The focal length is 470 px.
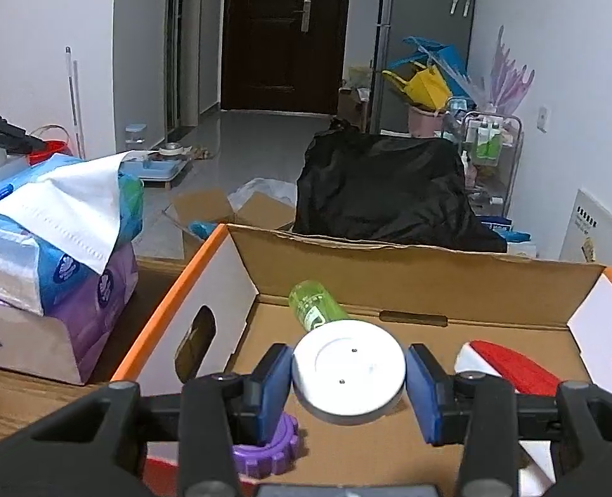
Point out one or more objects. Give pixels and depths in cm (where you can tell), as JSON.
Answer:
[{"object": "open cardboard box", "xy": [416, 273], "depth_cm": 36.7}, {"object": "purple toothed ring", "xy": [271, 447]}, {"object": "green bottle", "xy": [318, 305], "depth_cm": 34.6}, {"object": "white disc", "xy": [350, 369], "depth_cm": 14.1}]

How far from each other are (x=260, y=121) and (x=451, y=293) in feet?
12.790

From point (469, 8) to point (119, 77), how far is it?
79.76 inches

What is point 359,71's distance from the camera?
4074 millimetres

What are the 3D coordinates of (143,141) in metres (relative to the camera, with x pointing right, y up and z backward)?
(-0.998, 0.641, -2.728)

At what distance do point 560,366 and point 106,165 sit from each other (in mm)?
364

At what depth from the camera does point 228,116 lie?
4145 mm

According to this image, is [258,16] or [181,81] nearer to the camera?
[181,81]

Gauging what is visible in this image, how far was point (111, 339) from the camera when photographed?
0.342 meters

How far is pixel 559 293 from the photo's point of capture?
354 millimetres

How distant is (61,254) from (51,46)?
2.528 meters

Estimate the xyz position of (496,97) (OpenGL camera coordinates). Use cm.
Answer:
(86.0, 68.9, -196.2)

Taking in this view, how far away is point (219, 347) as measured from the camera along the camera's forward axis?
313 millimetres

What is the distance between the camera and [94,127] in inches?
93.84

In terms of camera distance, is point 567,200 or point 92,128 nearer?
point 567,200

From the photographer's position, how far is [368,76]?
4.008 meters

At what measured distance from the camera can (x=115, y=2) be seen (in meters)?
2.111

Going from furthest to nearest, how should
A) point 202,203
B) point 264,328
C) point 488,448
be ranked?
point 202,203 → point 264,328 → point 488,448
